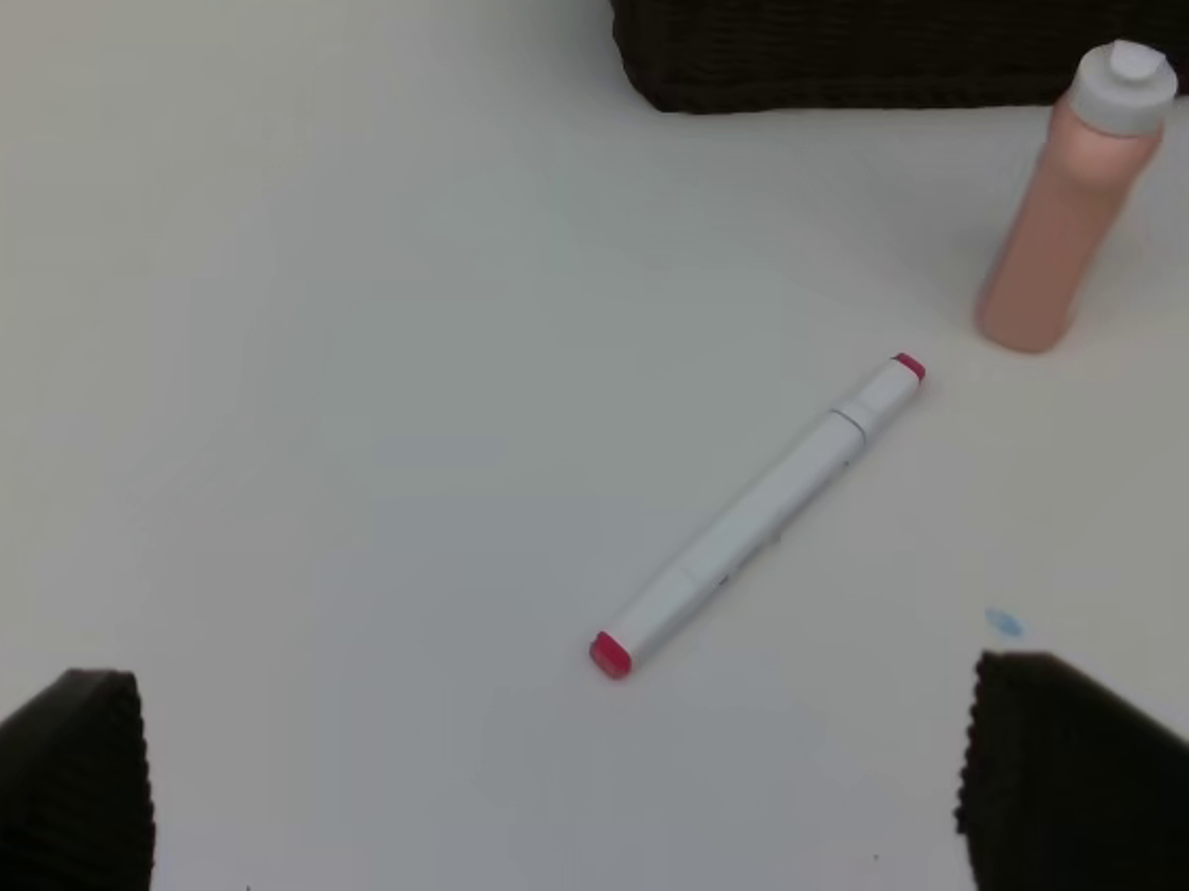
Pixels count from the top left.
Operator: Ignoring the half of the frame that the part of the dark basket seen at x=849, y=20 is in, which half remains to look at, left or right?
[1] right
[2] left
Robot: [2] left
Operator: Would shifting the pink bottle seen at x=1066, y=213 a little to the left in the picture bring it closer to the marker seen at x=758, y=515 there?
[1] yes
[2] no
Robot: [1] yes
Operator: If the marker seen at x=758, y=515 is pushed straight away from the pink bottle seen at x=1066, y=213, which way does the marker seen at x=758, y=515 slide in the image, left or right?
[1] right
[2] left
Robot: [2] left
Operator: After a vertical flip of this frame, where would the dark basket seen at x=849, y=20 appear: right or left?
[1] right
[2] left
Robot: [1] right
